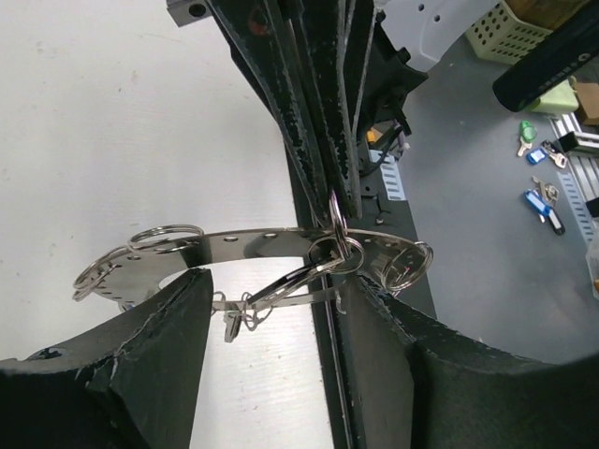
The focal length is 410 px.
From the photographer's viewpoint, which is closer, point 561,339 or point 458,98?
point 561,339

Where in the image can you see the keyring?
[254,245]

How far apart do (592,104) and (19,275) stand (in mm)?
2993

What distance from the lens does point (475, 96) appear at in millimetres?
681

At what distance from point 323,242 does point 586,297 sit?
0.624m

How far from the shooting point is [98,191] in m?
0.371

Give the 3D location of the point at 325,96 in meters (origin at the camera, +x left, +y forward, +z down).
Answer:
(-0.006, 0.101, -0.032)

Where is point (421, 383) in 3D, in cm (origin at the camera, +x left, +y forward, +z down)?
(-2.0, 6.7, 2.6)

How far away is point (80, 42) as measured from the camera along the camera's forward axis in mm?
424

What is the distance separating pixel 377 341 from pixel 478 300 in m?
0.465

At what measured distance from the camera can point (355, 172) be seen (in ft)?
0.365

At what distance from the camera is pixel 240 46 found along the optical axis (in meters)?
0.099

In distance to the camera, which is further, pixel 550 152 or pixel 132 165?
pixel 550 152

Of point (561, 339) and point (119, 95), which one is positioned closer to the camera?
point (119, 95)

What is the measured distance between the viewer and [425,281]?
0.486m

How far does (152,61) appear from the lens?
0.451 m

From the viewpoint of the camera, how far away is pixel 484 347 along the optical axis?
0.263 ft

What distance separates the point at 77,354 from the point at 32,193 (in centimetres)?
34.4
